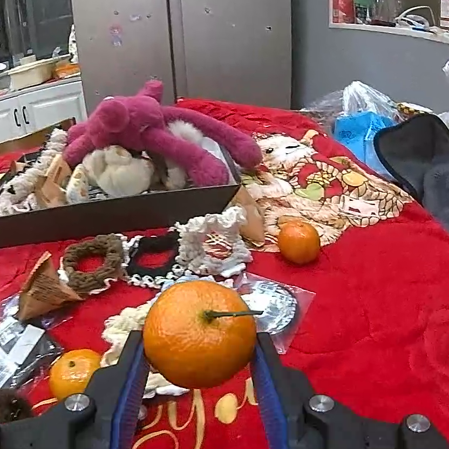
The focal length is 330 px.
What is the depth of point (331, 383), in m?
0.183
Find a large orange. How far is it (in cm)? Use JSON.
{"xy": [199, 326], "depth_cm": 10.1}
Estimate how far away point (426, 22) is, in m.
0.578
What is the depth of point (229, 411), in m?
0.176
